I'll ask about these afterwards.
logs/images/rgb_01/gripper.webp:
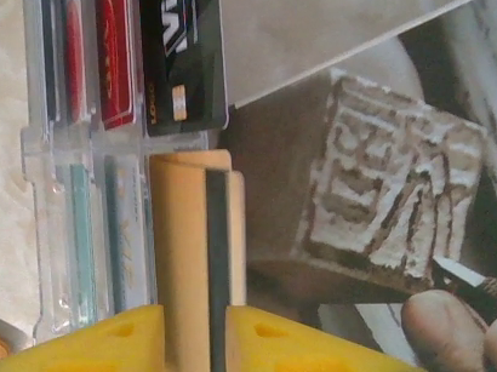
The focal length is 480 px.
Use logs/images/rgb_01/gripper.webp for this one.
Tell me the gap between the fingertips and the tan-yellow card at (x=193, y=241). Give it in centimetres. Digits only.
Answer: 5.9
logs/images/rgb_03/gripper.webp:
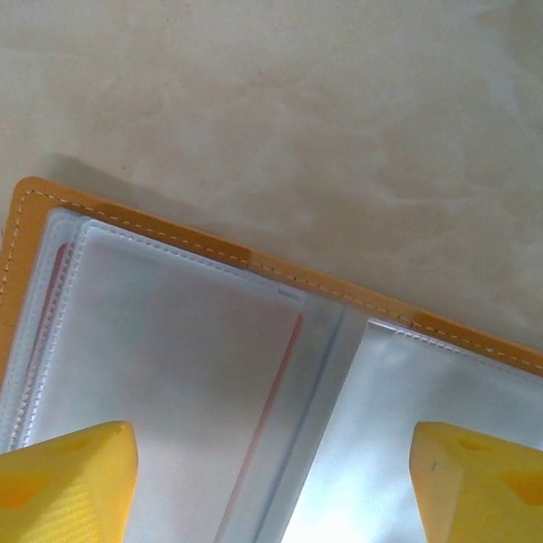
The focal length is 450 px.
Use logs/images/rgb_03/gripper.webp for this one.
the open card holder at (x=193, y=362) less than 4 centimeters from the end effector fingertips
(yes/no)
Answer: Yes
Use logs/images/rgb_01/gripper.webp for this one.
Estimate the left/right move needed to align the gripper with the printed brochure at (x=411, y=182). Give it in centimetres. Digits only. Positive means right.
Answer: 9.1
